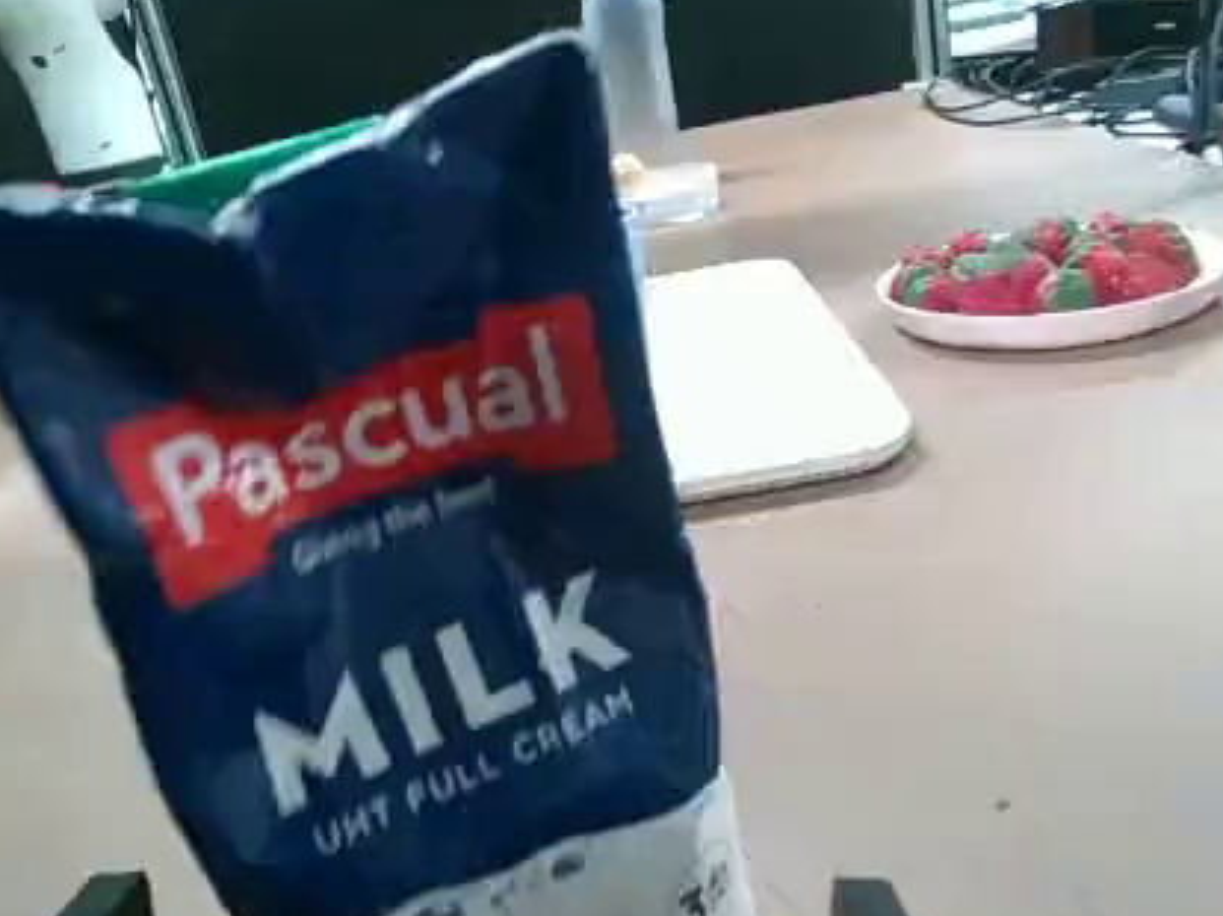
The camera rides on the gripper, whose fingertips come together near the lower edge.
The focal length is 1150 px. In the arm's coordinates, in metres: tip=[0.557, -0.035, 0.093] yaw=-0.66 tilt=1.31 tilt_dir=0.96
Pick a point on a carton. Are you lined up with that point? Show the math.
Carton: at (429, 657)
Going straight down, the gripper lands at: (502, 887)
Offset right in the image ≈ 0.002 m
Offset up in the image ≈ -0.010 m (measured parallel to the ground, though from here the point appears above the landing spot)
Image right, in the arm's axes = (cos(yaw), sin(yaw)) = (cos(-0.66), sin(-0.66)) = (0.790, -0.613)
Image up, in the arm's axes = (-sin(yaw), cos(yaw)) = (0.613, 0.790)
Move = offset right * image right + offset up * image up = 0.002 * (0.790, -0.613) + (-0.010) * (0.613, 0.790) = (-0.005, -0.009) m
Target = tip + move = (0.557, -0.035) + (-0.005, -0.009) = (0.552, -0.044) m
Length of the move = sqrt((-0.005)^2 + (-0.009)^2) = 0.010 m
Lined up (within 0.02 m)? 0.010 < 0.02, so yes
